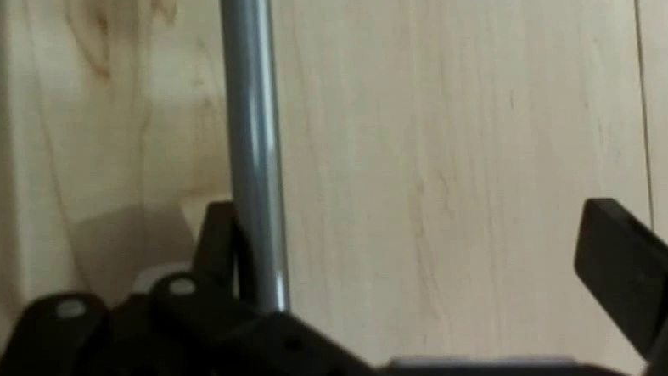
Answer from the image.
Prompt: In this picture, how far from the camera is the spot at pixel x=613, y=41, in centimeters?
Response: Somewhere near 36.5 cm.

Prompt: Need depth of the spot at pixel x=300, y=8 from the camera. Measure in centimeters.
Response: Its depth is about 18.4 cm.

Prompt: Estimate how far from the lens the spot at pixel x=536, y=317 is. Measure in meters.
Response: Around 0.285 m.

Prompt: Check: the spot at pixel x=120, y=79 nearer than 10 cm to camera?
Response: No.

